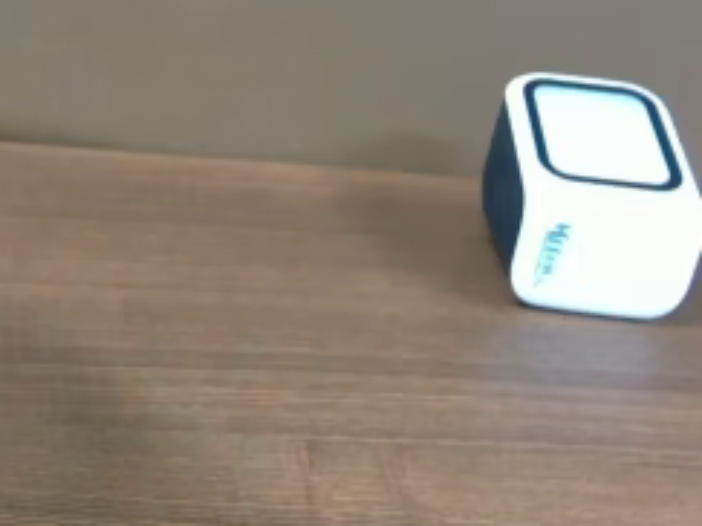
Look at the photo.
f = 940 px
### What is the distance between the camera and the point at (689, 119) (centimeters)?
67.7cm

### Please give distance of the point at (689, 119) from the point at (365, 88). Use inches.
8.4in

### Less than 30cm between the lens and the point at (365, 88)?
no

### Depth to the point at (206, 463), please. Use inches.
14.3in

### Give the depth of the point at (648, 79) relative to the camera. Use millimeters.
656mm

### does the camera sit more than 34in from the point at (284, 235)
no

